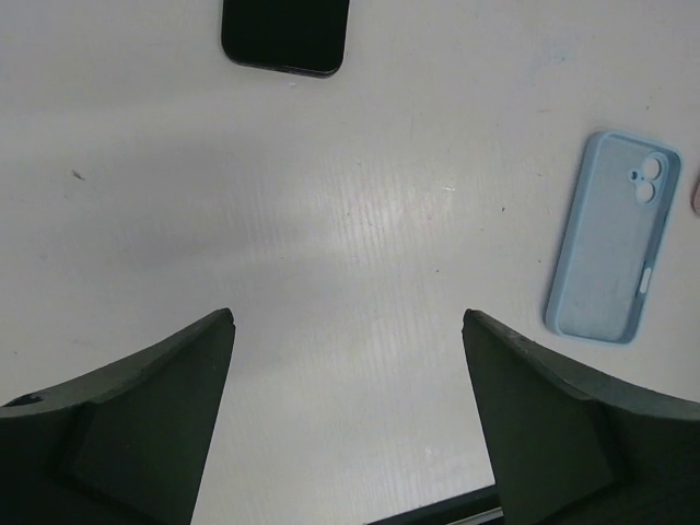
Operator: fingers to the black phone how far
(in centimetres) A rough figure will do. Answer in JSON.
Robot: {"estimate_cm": 19}
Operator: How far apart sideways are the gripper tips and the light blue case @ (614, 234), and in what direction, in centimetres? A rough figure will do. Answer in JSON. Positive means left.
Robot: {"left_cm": -19}
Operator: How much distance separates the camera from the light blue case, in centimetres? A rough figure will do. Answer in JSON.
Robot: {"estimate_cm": 31}
